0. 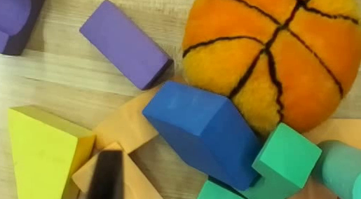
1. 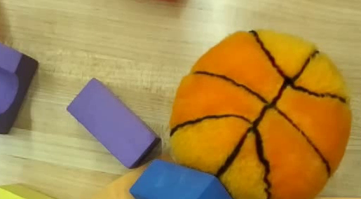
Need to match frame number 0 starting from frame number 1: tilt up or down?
down
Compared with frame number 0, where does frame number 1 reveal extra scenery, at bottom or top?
top
